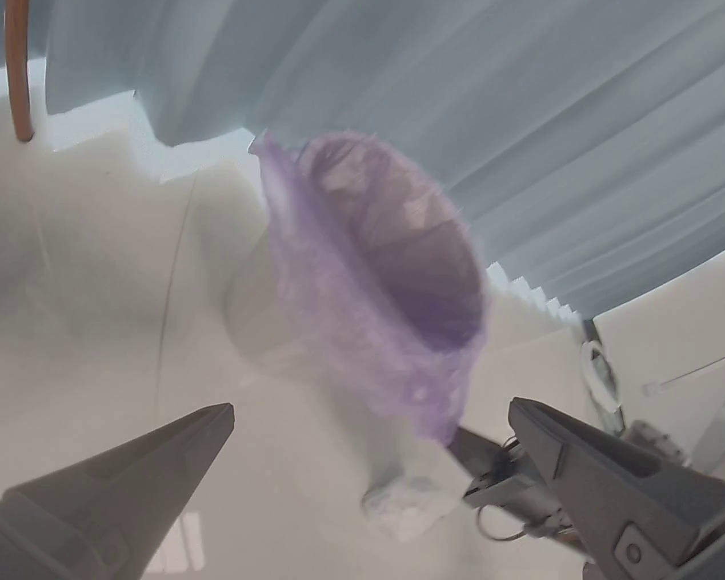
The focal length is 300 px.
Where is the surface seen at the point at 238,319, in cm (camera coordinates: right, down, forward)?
(-15.5, 3.8, 35.6)

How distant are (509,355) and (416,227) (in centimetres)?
66.7

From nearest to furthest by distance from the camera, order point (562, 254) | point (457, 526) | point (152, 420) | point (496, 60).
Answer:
point (152, 420) → point (496, 60) → point (457, 526) → point (562, 254)

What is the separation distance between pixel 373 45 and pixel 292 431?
0.527 m

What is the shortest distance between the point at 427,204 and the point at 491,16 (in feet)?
0.940

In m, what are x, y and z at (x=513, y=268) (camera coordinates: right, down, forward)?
(0.492, -0.064, 0.895)

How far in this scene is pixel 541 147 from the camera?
50.0 cm

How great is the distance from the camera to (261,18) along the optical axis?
253 millimetres

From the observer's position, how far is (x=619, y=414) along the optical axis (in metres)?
1.217

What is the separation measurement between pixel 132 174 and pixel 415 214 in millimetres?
419

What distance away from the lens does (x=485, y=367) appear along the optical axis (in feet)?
2.337

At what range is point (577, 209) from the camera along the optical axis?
63.6cm

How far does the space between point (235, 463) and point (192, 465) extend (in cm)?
29.7

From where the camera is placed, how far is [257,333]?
0.332m

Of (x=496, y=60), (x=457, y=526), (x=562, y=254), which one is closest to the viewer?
(x=496, y=60)

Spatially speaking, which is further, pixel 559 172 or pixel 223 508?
pixel 559 172

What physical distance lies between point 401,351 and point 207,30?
1.321ft

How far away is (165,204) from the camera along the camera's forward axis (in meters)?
0.377

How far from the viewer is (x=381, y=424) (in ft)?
1.495

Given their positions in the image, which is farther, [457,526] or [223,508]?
[457,526]

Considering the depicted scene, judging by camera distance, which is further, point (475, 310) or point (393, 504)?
point (393, 504)

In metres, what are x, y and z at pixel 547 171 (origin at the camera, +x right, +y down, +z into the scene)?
(0.400, -0.247, 0.539)

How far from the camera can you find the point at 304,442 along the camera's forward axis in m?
0.369
